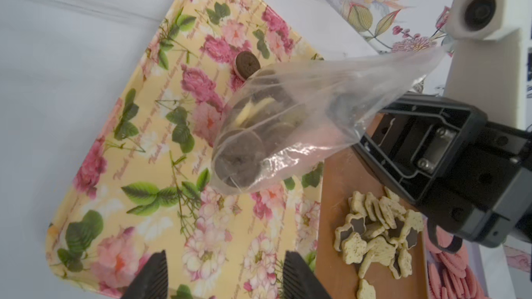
Input: Does the left side of the frame lie nearer to the flowered tray at (x=141, y=136) than the right side does?
Output: yes
Input: Suppose the flowered tray at (x=141, y=136) moved straight down the image without any sideways drift. Would it end up in the right half of the frame?
Output: no
